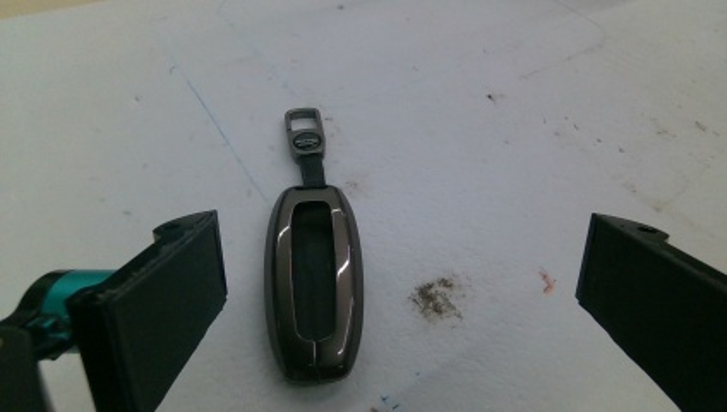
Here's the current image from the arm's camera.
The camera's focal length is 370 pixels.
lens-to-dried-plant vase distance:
not found
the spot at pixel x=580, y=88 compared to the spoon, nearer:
spoon not visible
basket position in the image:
no basket in this image
